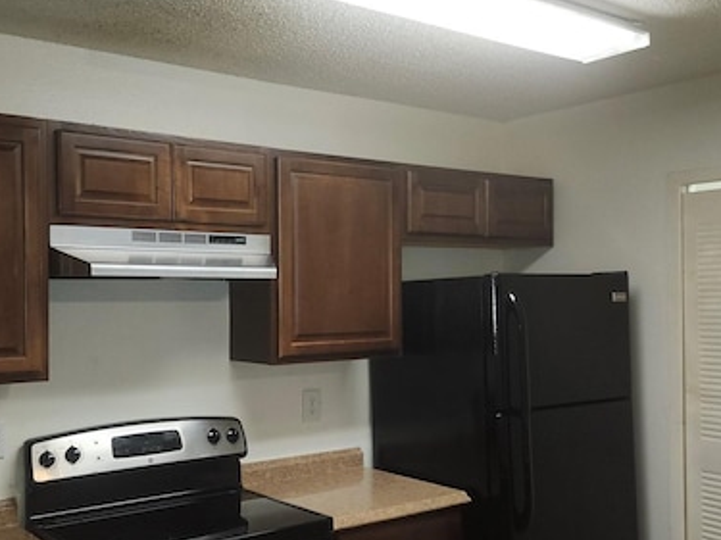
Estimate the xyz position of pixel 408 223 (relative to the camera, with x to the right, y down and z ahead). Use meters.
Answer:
(0.18, -0.17, 3.18)

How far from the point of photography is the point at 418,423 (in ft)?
10.3

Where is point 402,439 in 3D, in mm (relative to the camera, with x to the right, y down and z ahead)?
(160, 645, 3208)

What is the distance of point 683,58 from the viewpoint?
2949 mm

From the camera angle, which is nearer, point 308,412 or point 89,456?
point 89,456

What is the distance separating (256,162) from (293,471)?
1.16 meters

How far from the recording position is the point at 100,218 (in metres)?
2.40

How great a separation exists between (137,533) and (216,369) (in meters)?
0.70

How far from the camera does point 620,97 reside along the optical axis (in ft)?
11.5

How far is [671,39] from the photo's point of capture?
8.93 ft

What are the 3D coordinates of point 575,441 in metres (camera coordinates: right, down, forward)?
(0.77, 0.62, 3.06)

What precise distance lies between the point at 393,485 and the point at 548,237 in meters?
1.35

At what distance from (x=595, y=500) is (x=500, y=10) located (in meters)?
1.83

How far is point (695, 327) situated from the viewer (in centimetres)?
327

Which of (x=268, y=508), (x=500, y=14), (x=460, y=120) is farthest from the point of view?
(x=460, y=120)

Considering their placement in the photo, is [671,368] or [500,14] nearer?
[500,14]

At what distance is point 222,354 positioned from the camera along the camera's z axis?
2955 millimetres

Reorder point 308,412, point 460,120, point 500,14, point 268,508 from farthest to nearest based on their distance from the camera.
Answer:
point 460,120, point 308,412, point 268,508, point 500,14

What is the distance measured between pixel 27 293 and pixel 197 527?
2.74 ft

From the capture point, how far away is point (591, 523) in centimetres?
308

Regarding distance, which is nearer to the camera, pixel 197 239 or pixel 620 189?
pixel 197 239

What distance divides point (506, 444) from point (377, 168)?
1059 millimetres

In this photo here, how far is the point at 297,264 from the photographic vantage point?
2.78 m
